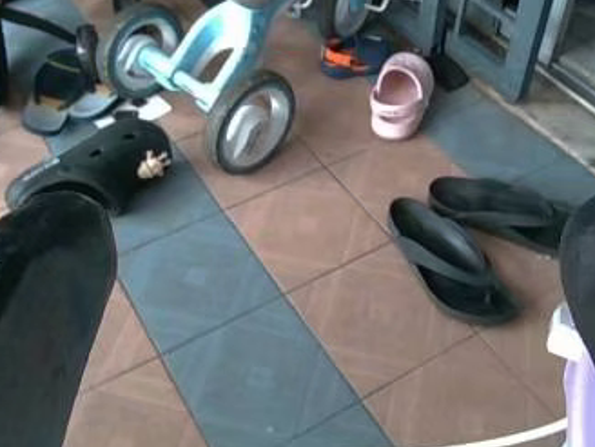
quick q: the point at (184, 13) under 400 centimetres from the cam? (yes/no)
Yes.
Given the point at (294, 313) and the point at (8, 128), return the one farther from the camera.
The point at (8, 128).
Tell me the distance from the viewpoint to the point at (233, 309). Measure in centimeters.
103 centimetres.
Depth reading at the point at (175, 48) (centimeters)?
128 centimetres.
